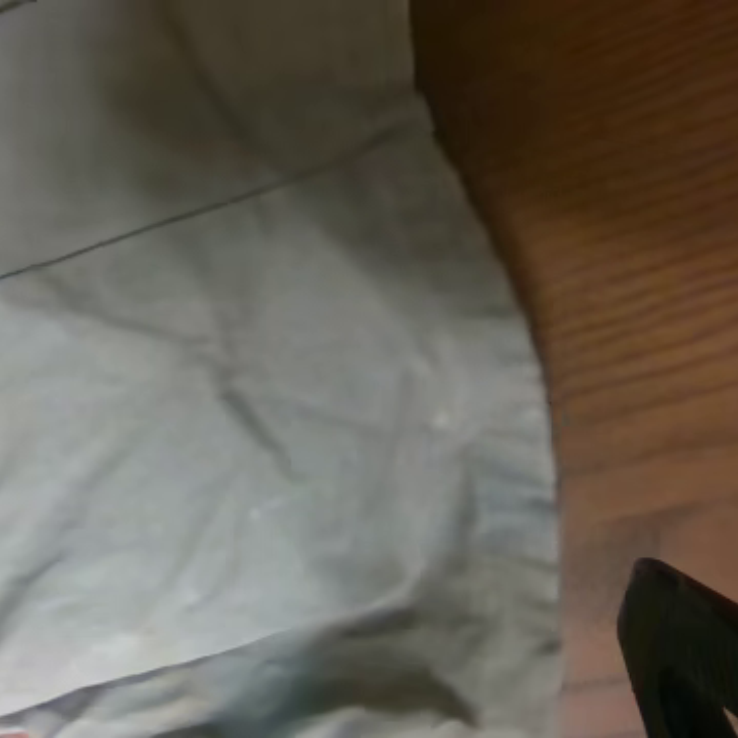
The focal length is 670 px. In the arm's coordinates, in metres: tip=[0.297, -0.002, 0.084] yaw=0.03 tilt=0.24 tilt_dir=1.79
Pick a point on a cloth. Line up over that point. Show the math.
Cloth: at (83, 320)
Spot straight below the gripper: (311, 421)
Offset right in the image ≈ -0.065 m
Offset up in the image ≈ 0.029 m
Image right, in the arm's axes = (cos(yaw), sin(yaw)) = (cos(0.03), sin(0.03)) = (1.000, 0.030)
Image up, in the arm's axes = (-sin(yaw), cos(yaw)) = (-0.030, 1.000)
Move = offset right × image right + offset up × image up = -0.065 × (1.000, 0.030) + 0.029 × (-0.030, 1.000) = (-0.066, 0.027) m
Goal = tip + move = (0.297, -0.002) + (-0.066, 0.027) = (0.231, 0.025) m
Length of the move = √((-0.066)² + 0.027²) = 0.071 m
Lined up before moving (within 0.02 m)? 0.071 ≥ 0.02, so no
